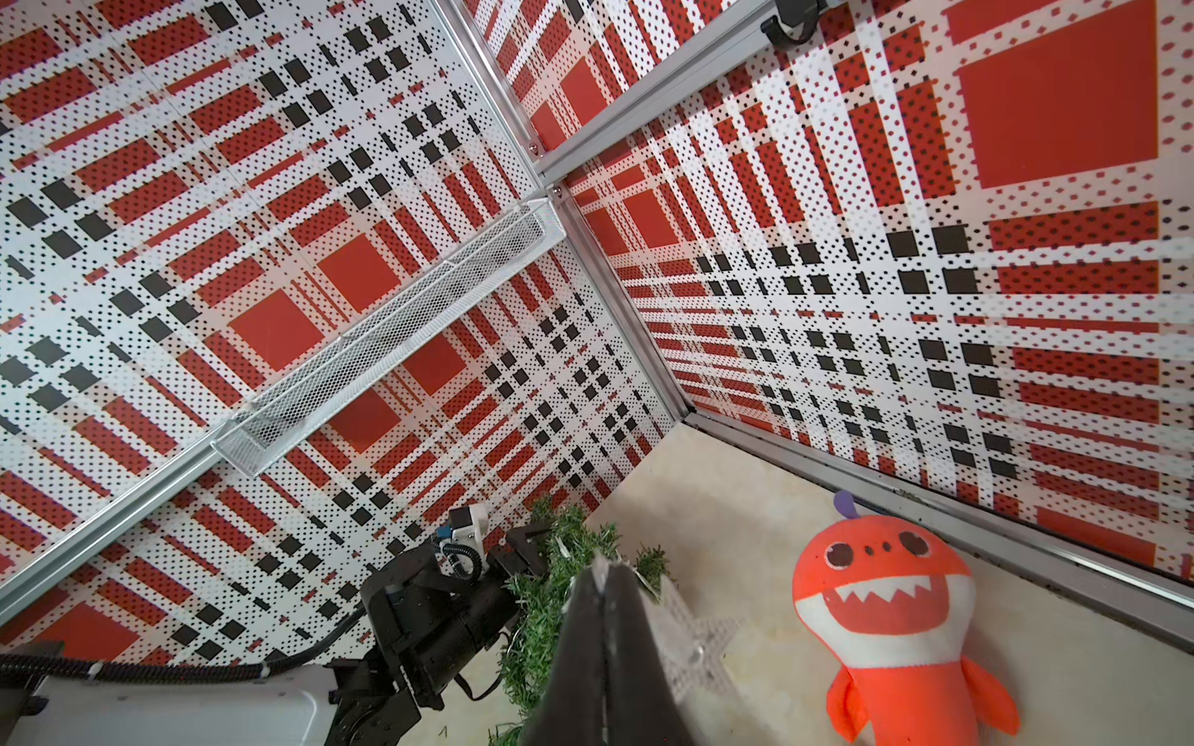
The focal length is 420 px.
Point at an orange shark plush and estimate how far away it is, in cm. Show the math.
Pixel: (880, 581)
Opposite edges: (827, 645), (974, 597)
Size in the image = √((974 - 827)² + (645 - 597)²) = 155 px
Physical size ≈ 11.2 cm
Depth = focal length × physical size / size in the image = 420 × 11.2 / 155 = 30.3 cm
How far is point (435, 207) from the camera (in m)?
0.585
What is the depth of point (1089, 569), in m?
0.349
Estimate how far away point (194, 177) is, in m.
0.466
